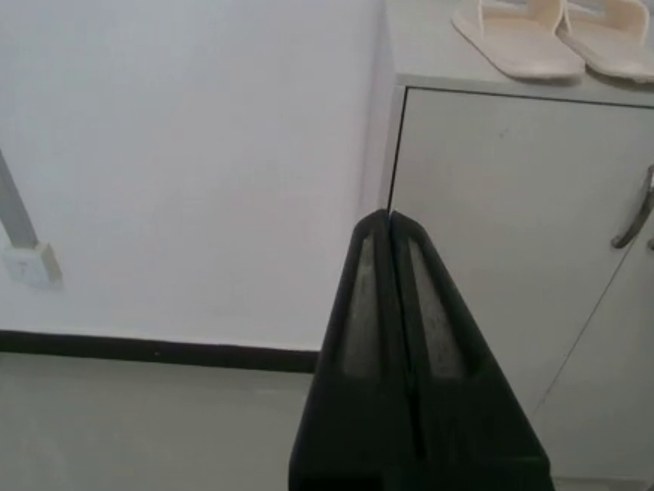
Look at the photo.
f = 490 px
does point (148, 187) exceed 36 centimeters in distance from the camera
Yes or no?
yes
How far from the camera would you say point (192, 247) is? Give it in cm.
80.1 centimeters
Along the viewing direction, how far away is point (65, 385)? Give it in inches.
36.5 inches
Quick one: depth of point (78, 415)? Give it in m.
0.888 meters
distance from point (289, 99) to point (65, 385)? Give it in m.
0.697 meters
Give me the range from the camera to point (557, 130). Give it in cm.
37.3 centimeters
